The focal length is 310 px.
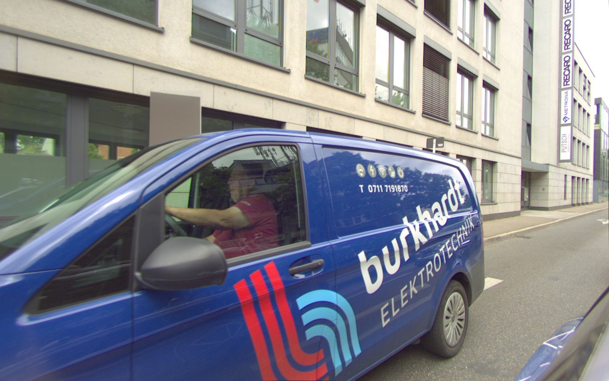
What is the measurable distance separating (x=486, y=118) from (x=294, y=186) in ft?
52.5

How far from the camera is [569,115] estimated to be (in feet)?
78.9

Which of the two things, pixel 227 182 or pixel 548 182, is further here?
pixel 548 182

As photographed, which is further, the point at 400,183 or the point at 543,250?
the point at 543,250

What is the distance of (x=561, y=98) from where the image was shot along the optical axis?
24482mm

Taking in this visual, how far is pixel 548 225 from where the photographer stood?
13.4 metres

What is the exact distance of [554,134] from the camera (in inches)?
905

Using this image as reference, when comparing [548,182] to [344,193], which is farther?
[548,182]

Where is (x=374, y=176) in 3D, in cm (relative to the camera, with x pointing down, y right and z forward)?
(-7, 54, 230)

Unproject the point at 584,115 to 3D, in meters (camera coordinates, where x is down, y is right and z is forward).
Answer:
(-6.82, 28.35, 31.41)

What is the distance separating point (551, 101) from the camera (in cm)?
2281

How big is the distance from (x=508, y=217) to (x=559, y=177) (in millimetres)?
13124

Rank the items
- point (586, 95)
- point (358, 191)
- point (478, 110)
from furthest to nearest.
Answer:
point (586, 95)
point (478, 110)
point (358, 191)

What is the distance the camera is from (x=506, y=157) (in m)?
16.3

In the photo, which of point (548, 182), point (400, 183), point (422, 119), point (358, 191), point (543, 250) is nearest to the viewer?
point (358, 191)

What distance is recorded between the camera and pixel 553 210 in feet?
68.9

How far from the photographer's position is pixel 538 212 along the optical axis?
19.7m

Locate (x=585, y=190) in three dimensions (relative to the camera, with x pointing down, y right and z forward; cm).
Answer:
(30, 2832, 3134)

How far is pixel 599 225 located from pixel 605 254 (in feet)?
28.2

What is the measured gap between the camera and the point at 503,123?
52.6ft

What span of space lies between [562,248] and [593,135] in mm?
36825

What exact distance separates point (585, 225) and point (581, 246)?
276 inches

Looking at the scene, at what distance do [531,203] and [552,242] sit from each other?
688 inches
